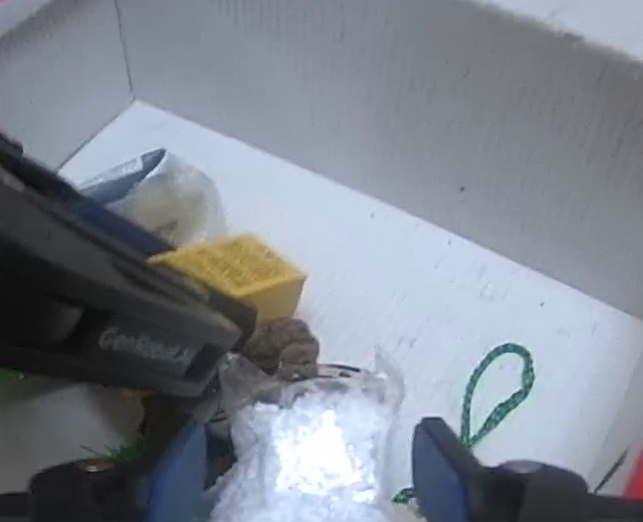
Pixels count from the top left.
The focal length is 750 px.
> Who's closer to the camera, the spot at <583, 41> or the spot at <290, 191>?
spot at <583, 41>
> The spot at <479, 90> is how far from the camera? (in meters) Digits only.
0.257
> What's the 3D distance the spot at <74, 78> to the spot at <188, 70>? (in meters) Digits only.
0.054
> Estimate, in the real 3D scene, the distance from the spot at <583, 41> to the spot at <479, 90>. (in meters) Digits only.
0.046
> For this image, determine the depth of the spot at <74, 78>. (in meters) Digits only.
0.328
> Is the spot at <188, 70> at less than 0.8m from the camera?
Yes
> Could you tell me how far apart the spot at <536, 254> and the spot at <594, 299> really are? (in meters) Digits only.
0.031
